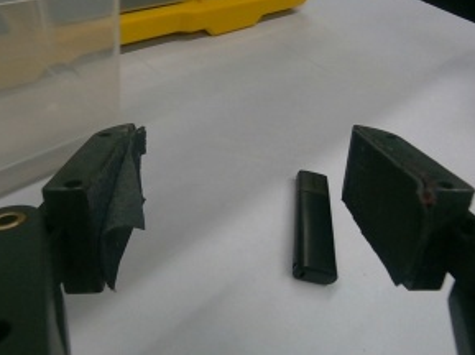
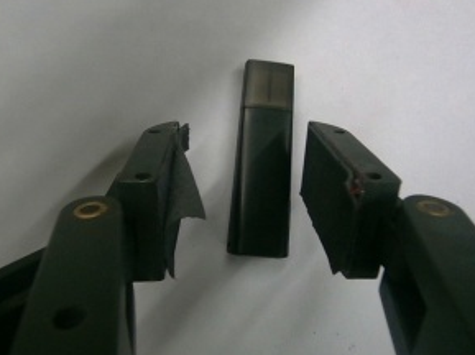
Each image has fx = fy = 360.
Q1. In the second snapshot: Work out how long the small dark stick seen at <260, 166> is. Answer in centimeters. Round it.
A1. 6

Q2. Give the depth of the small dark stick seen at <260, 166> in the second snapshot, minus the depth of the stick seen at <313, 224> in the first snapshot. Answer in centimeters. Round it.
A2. -5

